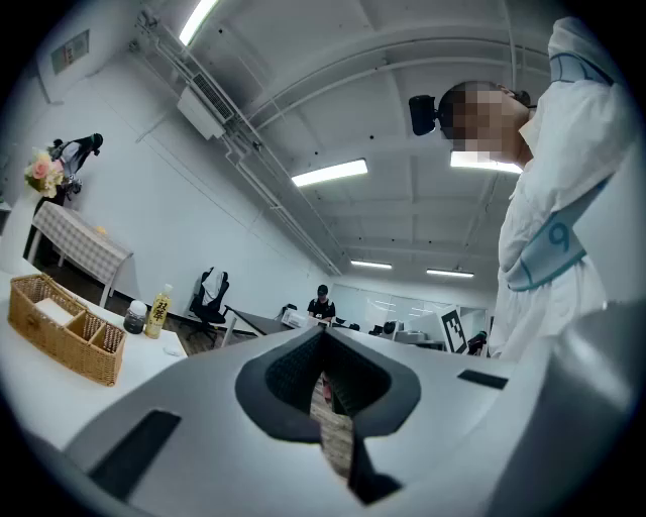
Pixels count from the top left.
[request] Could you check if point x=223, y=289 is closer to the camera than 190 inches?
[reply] Yes
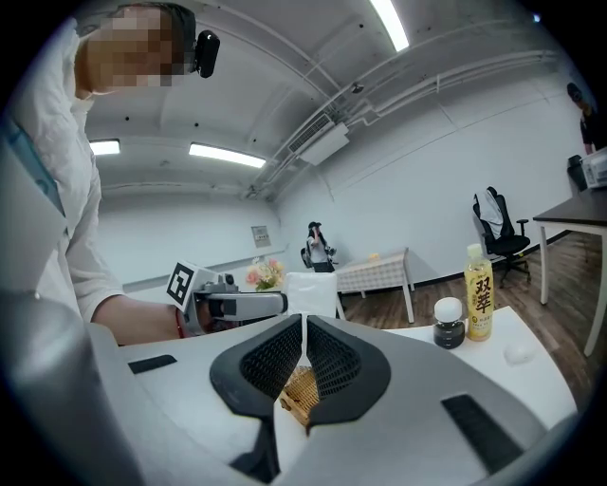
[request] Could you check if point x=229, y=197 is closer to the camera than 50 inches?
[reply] No
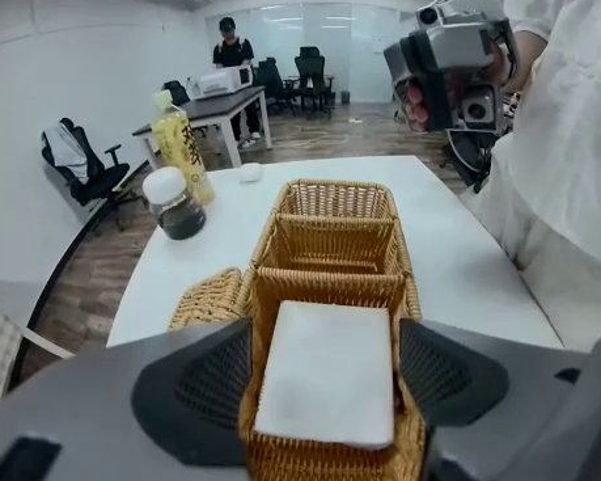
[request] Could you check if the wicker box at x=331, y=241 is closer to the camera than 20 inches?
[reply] Yes
